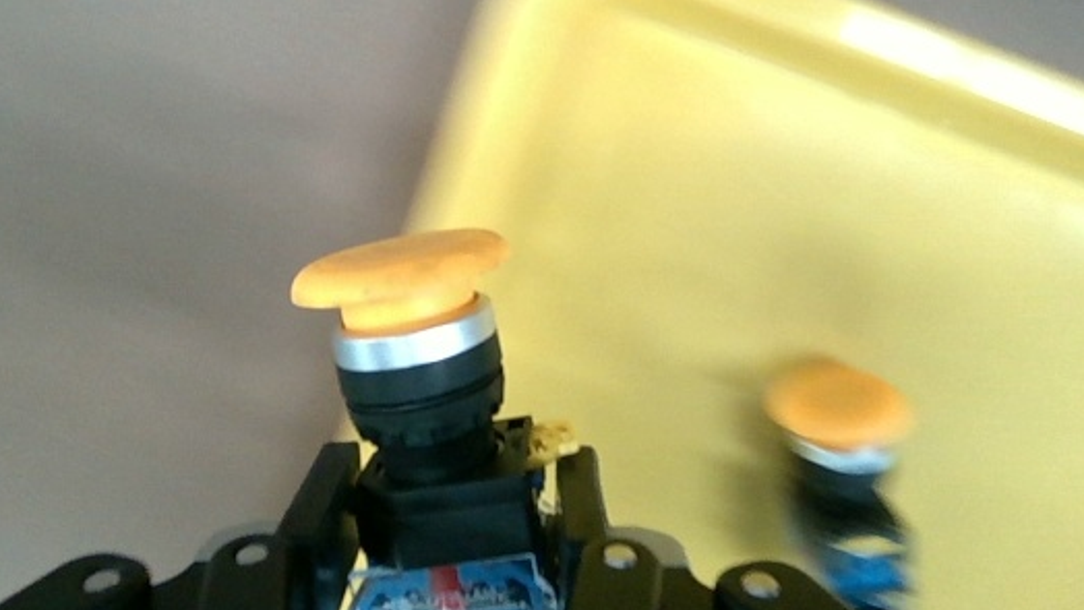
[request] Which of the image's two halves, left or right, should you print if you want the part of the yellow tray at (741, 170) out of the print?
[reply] left
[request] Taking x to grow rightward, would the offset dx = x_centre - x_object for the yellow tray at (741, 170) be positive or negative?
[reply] negative
